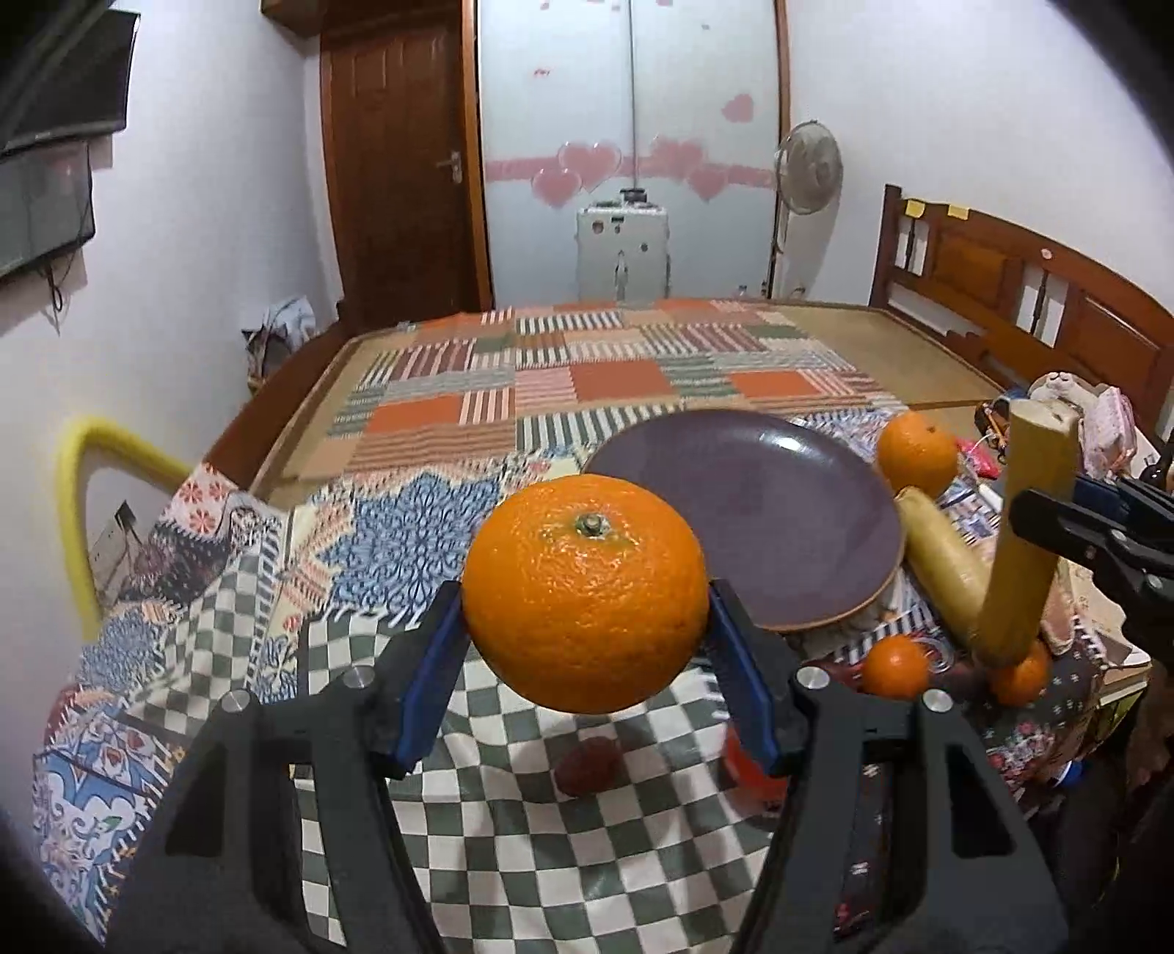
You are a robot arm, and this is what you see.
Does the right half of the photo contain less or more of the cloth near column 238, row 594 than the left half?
less
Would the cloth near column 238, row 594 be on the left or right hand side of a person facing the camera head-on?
right
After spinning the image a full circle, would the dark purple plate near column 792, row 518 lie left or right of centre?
right
